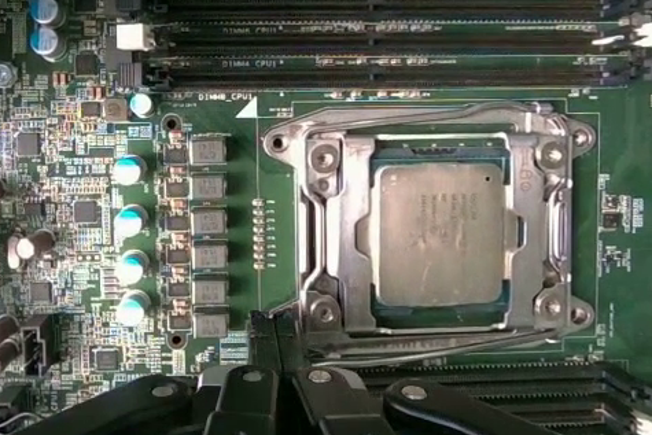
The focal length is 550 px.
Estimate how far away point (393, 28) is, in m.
0.17
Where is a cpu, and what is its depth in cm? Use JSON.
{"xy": [439, 235], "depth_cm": 16.3}
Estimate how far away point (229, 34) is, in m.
0.17
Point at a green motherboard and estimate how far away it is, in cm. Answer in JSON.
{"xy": [72, 161], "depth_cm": 16.6}
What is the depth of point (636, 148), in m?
0.17
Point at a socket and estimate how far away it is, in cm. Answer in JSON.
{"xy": [320, 229], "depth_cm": 16.4}
